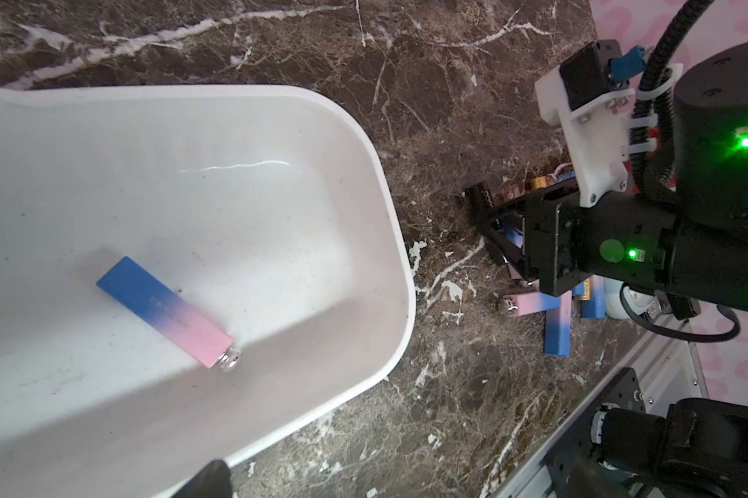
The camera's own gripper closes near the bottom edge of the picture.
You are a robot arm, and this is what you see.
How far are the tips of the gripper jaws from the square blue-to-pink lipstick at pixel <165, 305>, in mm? 163
